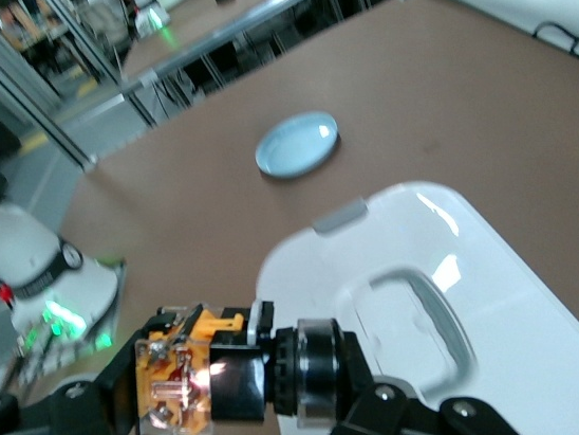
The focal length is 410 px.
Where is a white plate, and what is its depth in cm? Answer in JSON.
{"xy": [304, 140], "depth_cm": 88.0}
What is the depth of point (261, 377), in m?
0.127
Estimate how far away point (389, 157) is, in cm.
73.6
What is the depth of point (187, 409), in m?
0.129
